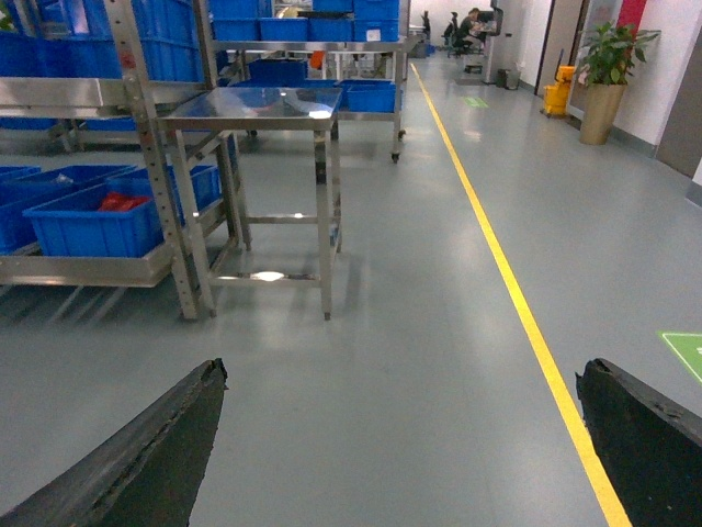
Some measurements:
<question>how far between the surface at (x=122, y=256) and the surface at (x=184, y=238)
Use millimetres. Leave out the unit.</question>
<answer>212</answer>
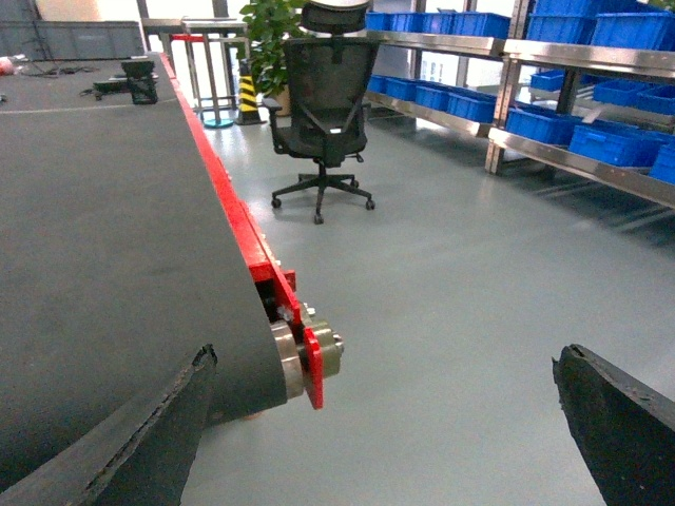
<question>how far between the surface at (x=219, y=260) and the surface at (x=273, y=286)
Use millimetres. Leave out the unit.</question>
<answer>80</answer>
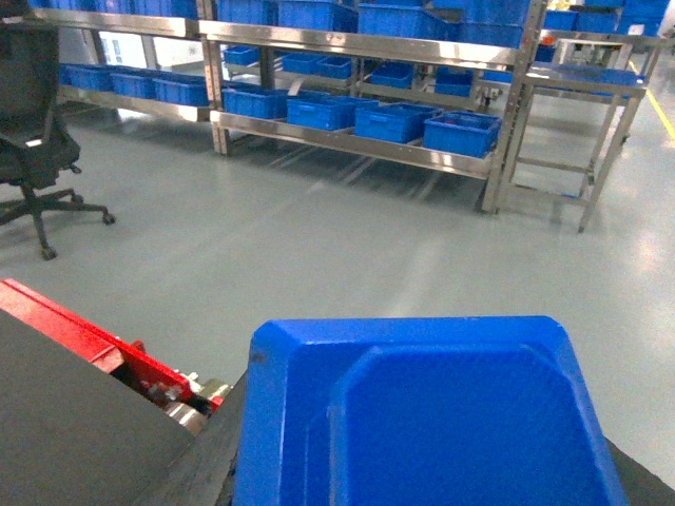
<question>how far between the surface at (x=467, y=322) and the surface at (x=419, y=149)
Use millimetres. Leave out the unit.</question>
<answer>2453</answer>
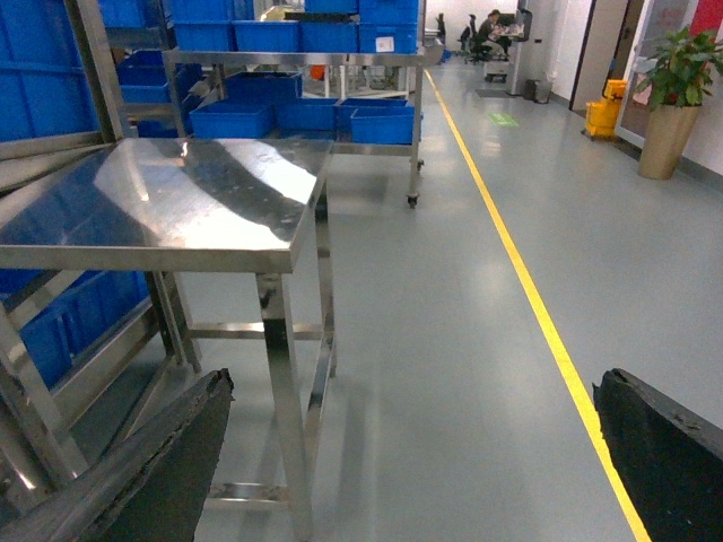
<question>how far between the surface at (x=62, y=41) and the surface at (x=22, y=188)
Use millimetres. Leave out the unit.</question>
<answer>431</answer>
